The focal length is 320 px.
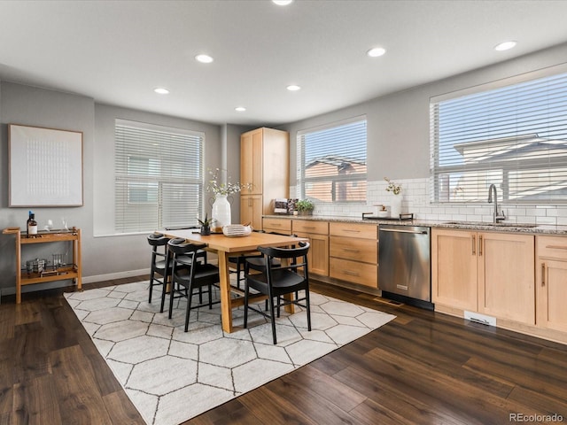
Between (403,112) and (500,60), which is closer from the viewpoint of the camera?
(500,60)

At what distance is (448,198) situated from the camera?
3.81 m

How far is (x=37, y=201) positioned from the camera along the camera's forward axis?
4051 millimetres

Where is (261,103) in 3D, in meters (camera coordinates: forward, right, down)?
(4.67, -0.32, -1.61)

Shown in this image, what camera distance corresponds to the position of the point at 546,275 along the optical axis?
2.58 meters

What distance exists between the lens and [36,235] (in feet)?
12.5

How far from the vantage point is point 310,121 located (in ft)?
18.0

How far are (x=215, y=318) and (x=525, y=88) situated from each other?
12.8ft

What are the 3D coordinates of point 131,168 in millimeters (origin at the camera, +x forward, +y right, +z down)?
(5082, -2436, -703)

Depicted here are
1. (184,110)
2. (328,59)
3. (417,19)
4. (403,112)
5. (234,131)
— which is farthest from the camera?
(234,131)

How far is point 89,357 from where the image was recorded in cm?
237

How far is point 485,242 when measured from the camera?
2918 millimetres

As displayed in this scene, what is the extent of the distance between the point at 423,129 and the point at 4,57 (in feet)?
15.2

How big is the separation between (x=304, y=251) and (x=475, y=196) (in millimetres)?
2237

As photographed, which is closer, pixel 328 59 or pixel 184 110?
pixel 328 59

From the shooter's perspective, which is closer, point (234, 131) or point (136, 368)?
point (136, 368)

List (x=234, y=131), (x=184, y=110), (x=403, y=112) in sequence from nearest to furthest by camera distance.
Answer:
(x=403, y=112) < (x=184, y=110) < (x=234, y=131)

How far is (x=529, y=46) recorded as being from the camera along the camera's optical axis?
9.72 feet

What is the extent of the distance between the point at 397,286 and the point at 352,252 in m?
0.71

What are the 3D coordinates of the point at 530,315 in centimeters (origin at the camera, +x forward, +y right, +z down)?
(267, 208, 87)

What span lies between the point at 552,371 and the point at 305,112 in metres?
4.32

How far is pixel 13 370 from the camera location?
216 cm

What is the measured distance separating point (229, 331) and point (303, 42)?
268 centimetres
